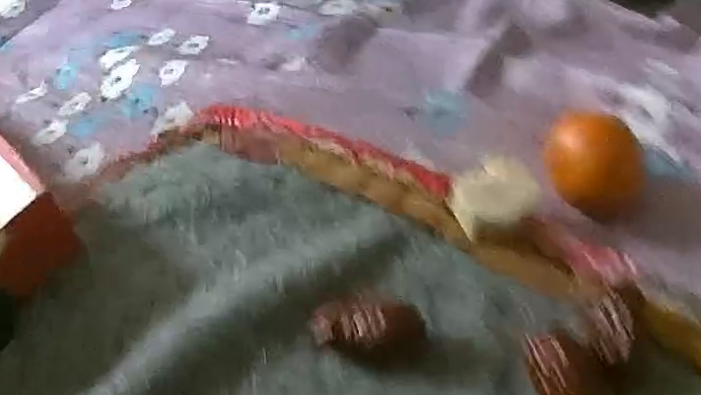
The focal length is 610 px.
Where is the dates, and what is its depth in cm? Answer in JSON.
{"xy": [369, 322], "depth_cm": 16.5}
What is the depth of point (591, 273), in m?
0.170
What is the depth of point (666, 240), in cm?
17.9
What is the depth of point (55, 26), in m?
0.374
